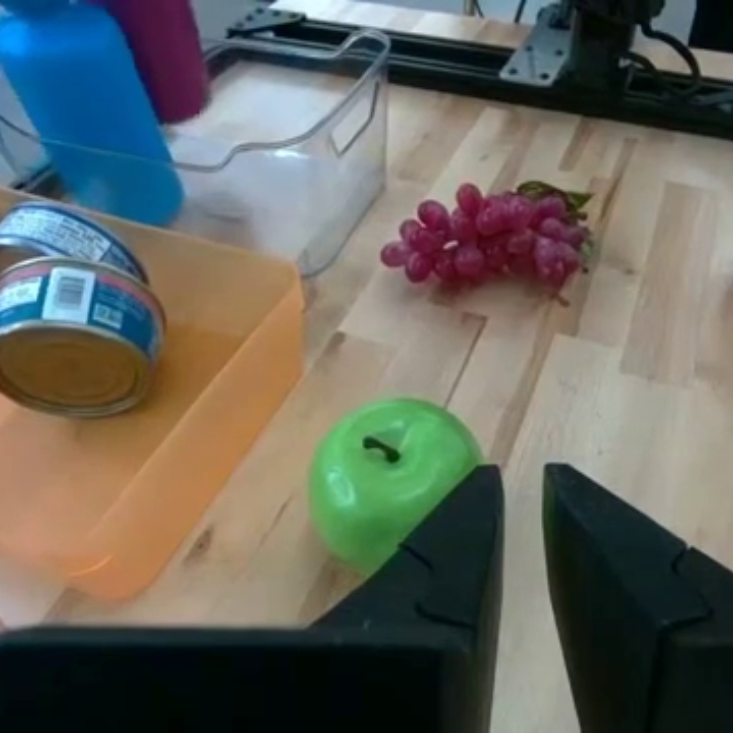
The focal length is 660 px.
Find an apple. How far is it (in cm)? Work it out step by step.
Position in the image: (400, 450)
Endpoints: (320, 535), (442, 407)
Span in the image = sqrt((442 - 320)**2 + (535 - 407)**2) = 177 px
Real span ~ 7.5 cm
Depth = focal length * real span / span in the image = 660 * 7.5 / 177 = 28.0 cm
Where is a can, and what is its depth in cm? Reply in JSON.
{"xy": [74, 334], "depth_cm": 31.7}
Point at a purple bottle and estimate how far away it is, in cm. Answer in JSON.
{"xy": [167, 47], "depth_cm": 41.8}
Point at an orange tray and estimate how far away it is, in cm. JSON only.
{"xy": [78, 495], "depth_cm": 33.7}
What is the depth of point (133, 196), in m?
0.448
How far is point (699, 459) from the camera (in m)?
0.355
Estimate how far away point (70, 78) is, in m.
0.386
